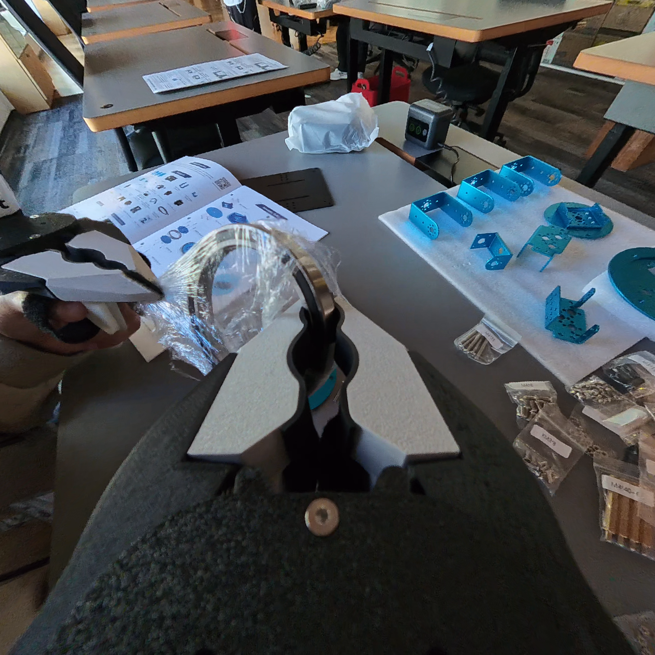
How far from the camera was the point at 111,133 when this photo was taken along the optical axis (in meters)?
2.686

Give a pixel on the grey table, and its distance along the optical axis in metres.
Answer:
(382, 248), 0.380 metres

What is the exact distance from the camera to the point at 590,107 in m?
2.369

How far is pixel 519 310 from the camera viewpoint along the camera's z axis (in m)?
0.302

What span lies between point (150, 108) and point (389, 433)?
1.092 m

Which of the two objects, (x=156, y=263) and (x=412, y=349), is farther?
(x=156, y=263)

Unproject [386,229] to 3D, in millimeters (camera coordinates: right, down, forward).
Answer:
(86, -144, 402)

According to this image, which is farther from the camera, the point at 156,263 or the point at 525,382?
the point at 156,263

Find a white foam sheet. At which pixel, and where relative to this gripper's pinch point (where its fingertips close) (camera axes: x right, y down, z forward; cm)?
[524, 319], offset (21.3, 0.6, 14.3)

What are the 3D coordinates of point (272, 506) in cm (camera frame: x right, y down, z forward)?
(-1.0, 3.3, 5.1)

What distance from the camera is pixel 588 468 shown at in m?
0.216

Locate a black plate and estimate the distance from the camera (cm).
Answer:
(294,188), 48.3 cm

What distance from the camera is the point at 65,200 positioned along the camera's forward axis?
6.602 feet

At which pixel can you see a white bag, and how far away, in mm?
(329, 124), 514 mm

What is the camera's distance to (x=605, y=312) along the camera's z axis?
0.292 metres

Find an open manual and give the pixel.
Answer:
[198,212]

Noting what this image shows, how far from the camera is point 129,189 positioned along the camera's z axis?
496mm

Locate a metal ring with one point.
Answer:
[314, 280]

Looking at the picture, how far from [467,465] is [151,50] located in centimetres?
185.8

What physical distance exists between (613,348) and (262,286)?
34.3cm

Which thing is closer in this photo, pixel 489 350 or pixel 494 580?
pixel 494 580

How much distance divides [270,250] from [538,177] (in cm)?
52.8

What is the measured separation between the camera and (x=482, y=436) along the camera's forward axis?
0.068 meters
